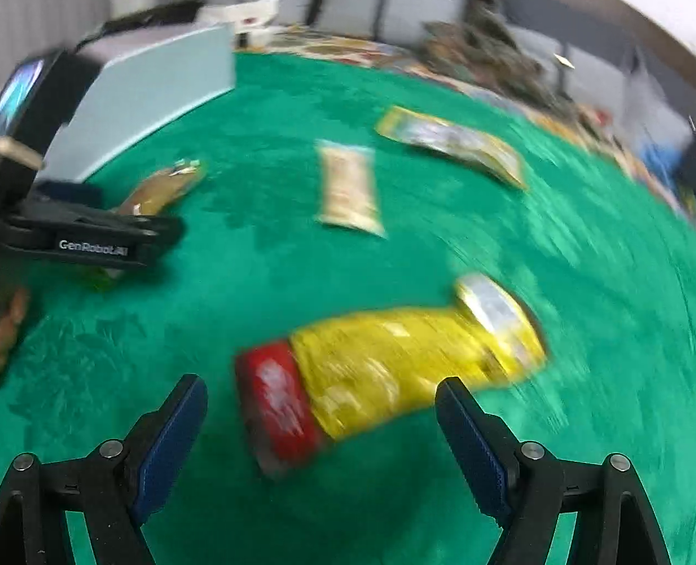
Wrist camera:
Input: Give a pixel on a yellow pouch, and its distance along the optical axis in mm. (Use None if it's out of view.)
Output: x=455, y=142, 285 mm
Input: Locate a brown snack with one point. (Use None if it's out of view.)
Output: x=164, y=188
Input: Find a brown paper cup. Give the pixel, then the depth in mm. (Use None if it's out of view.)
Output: None
Input: How far away does point x=562, y=356 sit from the point where this was shot, in mm?
Output: 175 mm
Input: Point to a pale snack bar, then give the depth in mm. (Use None if it's out of view.)
Output: x=351, y=188, 228 mm
Input: Range to point x=92, y=339, in mm?
Output: 146 mm
Input: Where in the image do you see the counter, and how far from the camera (in mm)? (Use None if it's out of view.)
Output: x=268, y=282, 186 mm
